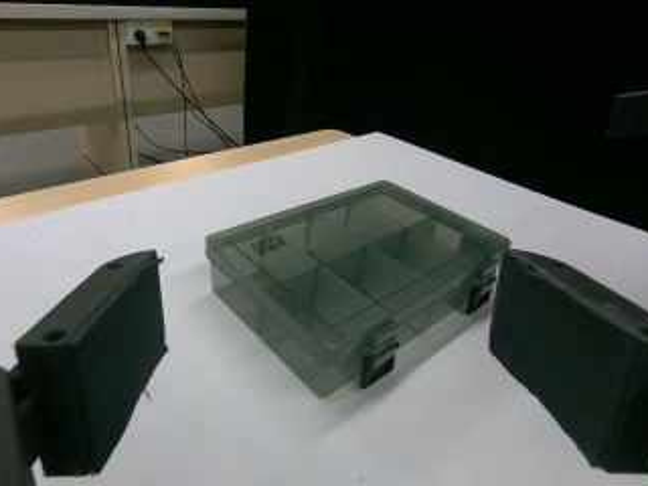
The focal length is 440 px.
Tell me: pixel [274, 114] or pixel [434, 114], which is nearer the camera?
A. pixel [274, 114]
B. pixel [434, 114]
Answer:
B
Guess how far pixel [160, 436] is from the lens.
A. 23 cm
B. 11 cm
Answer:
A
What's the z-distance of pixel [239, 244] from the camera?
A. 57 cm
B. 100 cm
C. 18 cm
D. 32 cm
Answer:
D
